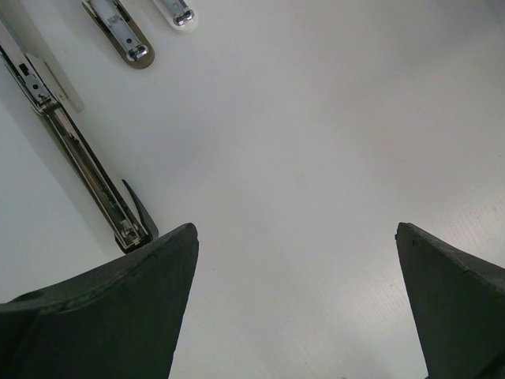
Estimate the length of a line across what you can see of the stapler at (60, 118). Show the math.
True span ~ 3.6 cm
Opposite edges: (47, 127), (83, 105)
Span in the image = sqrt((83 - 47)**2 + (127 - 105)**2) = 42 px
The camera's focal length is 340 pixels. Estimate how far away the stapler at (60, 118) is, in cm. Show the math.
Distance = focal length * true span / span in the image = 340 * 3.6 / 42 = 29.1 cm
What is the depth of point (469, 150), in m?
0.341
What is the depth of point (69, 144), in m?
0.278
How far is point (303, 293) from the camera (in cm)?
31.9
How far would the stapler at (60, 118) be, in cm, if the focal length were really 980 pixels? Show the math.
Distance = focal length * true span / span in the image = 980 * 3.6 / 42 = 84.0 cm
